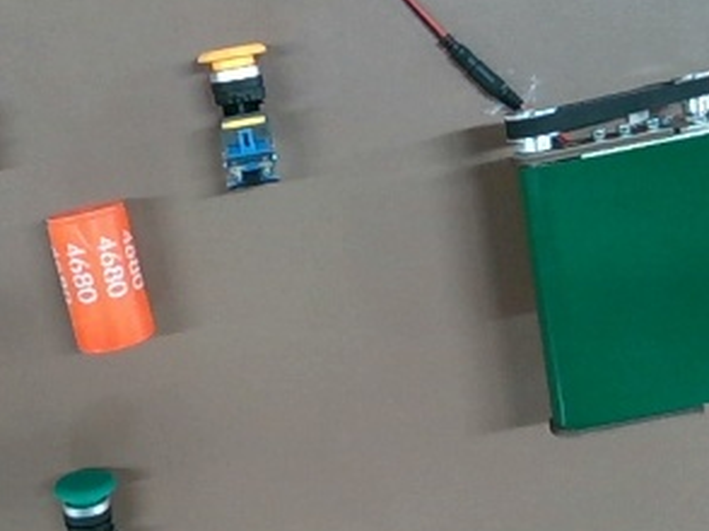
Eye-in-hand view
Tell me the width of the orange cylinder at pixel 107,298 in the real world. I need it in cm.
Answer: Around 4.3 cm
